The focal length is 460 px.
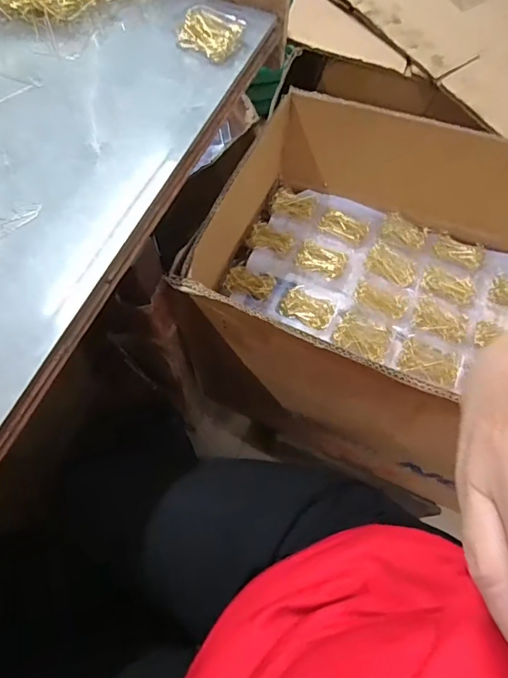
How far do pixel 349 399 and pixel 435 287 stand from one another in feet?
0.83

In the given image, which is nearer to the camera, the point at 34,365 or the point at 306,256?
the point at 34,365

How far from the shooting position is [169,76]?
51.8 centimetres

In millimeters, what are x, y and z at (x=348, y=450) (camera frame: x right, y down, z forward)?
(142, 169, 717)

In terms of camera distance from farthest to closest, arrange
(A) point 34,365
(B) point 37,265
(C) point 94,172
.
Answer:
(C) point 94,172 > (B) point 37,265 > (A) point 34,365

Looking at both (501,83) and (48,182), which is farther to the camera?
(501,83)

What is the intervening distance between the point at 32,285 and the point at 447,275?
0.55m

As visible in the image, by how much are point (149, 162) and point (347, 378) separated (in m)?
0.30

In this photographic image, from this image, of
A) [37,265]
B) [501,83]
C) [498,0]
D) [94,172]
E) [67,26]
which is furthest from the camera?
[498,0]

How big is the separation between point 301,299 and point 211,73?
0.31 metres

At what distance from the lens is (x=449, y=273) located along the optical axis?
2.232 feet

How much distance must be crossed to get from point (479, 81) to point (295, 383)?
1.581ft

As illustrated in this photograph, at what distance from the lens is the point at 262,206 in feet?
2.41

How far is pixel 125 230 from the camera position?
433 millimetres

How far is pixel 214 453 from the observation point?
111.5 centimetres

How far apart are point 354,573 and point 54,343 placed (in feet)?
1.00

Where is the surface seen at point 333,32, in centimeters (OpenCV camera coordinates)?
(10.9, -42.3, 63.3)

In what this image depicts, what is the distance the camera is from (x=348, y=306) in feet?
2.17

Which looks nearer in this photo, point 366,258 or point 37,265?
point 37,265

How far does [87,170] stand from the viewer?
0.46m

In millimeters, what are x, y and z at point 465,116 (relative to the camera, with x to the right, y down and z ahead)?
(279, -294, 620)

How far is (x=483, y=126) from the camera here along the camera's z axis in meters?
0.61

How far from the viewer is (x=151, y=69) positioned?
52.0 cm
